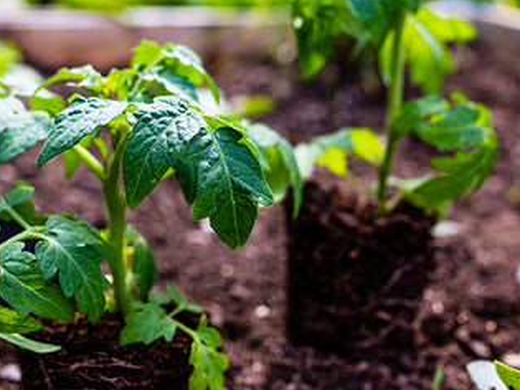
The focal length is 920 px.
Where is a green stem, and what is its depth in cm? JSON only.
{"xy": [392, 111], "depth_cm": 49.2}
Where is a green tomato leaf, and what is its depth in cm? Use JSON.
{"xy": [226, 182], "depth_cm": 35.6}
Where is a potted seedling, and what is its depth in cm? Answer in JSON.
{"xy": [413, 50], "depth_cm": 49.6}
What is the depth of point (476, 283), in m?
0.60
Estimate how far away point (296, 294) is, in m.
0.51
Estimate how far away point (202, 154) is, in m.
0.36
